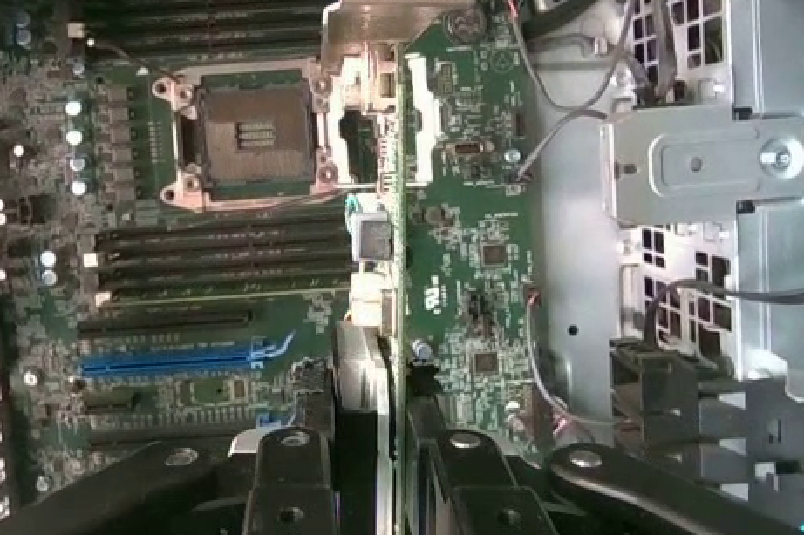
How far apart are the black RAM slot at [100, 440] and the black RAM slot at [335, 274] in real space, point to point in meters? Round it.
0.15
